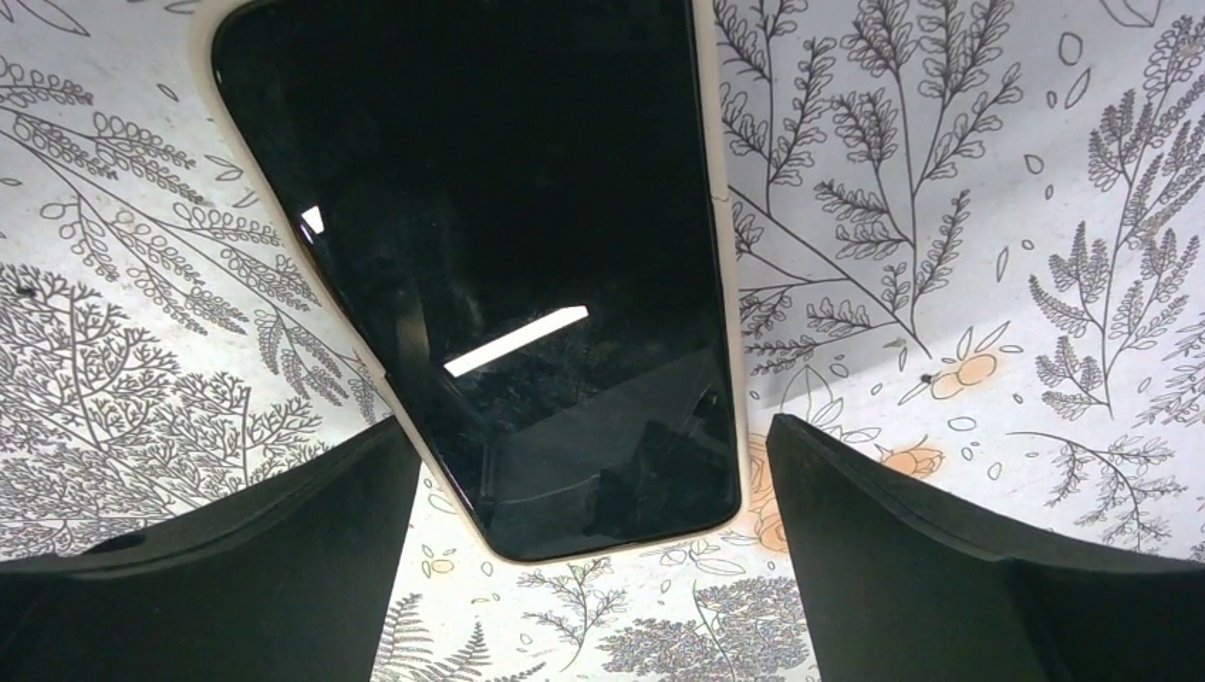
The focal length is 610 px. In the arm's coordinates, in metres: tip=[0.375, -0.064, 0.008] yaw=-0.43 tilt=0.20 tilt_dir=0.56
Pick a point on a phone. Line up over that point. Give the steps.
Phone: at (479, 135)
Going straight down, the gripper lands at: (596, 424)
Error right in the image ≈ -0.019 m
Error up in the image ≈ 0.073 m
Image right, in the arm's axes = (cos(yaw), sin(yaw)) = (cos(-0.43), sin(-0.43)) = (0.909, -0.417)
Image up, in the arm's axes = (-sin(yaw), cos(yaw)) = (0.417, 0.909)
Move = error right * image right + error up * image up = -0.019 * (0.909, -0.417) + 0.073 * (0.417, 0.909) = (0.013, 0.074) m
New position = tip + move = (0.375, -0.064) + (0.013, 0.074) = (0.388, 0.010) m
Distance to move = sqrt(0.013^2 + 0.074^2) = 0.075 m
Lined up already (within 0.02 m)? 0.075 >= 0.02, so no
